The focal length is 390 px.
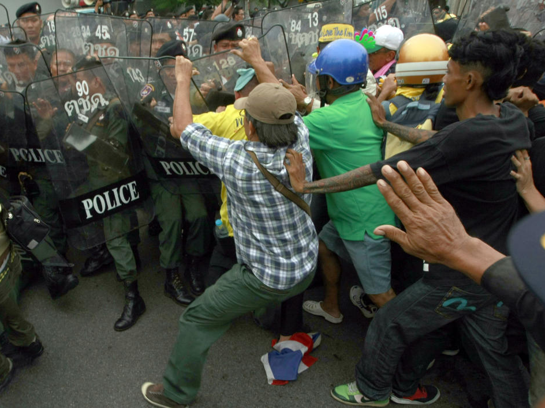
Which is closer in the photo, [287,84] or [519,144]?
[519,144]

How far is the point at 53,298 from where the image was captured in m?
3.21

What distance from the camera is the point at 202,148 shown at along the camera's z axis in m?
1.83

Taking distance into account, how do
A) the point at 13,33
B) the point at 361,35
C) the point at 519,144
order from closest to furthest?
the point at 519,144, the point at 361,35, the point at 13,33

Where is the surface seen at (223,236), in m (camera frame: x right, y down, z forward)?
(-0.32, 0.21, 2.55)

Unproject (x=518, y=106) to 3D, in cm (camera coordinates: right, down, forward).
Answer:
(139, -55, 219)

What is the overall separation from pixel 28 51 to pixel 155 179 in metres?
1.72

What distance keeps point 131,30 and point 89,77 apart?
2056mm

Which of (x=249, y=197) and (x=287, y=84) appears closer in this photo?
(x=249, y=197)

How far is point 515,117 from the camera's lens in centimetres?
159

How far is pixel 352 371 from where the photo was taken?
2.48 metres

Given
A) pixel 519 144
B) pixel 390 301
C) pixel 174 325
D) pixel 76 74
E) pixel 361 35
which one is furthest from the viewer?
pixel 361 35

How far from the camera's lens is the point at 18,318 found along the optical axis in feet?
7.97

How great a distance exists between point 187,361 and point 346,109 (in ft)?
5.22

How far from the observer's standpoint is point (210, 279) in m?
2.91

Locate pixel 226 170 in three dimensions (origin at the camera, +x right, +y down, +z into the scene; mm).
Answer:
(-212, -154, 1768)

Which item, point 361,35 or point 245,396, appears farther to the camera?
point 361,35

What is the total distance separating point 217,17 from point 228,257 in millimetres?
4563

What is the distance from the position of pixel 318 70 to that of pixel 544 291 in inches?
74.0

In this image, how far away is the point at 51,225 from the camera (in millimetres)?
3477

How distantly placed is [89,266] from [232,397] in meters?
1.96

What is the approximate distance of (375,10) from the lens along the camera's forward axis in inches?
164

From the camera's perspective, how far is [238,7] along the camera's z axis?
8408mm
